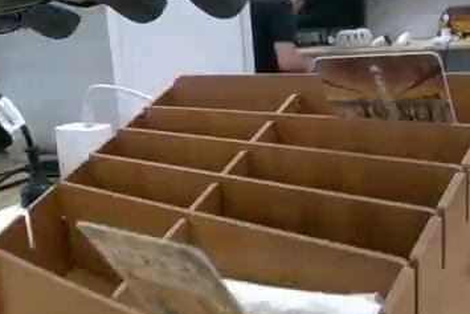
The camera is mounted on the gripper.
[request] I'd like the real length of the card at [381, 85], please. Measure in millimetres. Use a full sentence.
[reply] The length of the card at [381, 85] is about 49 mm.
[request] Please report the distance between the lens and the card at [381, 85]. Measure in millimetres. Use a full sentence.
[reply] The range from the camera to the card at [381, 85] is 231 mm.
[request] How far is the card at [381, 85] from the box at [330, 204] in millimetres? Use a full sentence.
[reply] The card at [381, 85] and the box at [330, 204] sit about 56 mm from each other.
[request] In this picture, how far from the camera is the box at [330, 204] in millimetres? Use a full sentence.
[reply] Looking through the camera, the box at [330, 204] is about 216 mm away.
